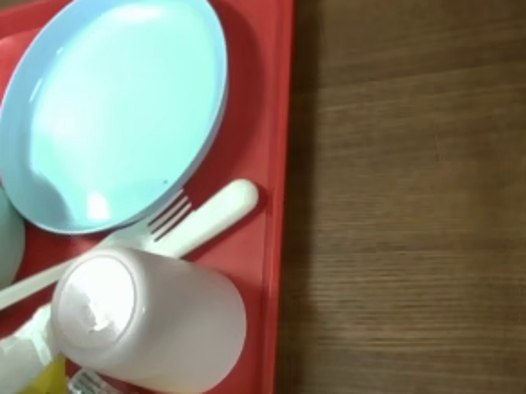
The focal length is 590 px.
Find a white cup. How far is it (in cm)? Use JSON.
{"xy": [145, 309], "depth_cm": 25.3}
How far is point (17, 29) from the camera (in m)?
0.47
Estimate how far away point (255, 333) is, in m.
0.32
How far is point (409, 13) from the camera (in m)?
0.33
